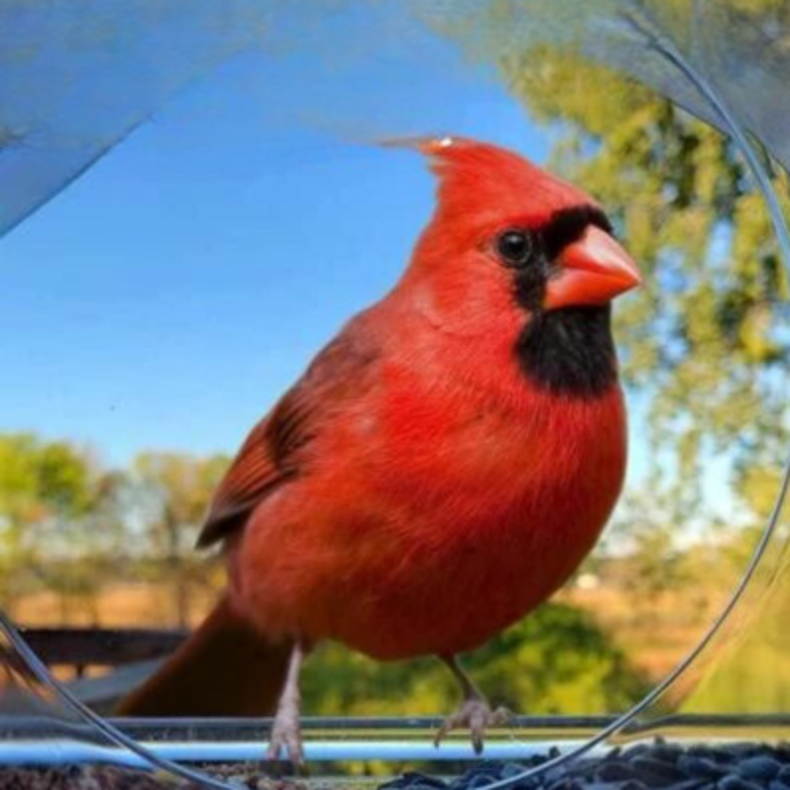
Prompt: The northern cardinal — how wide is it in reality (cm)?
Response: 7

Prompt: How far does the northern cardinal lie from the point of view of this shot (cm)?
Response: 74

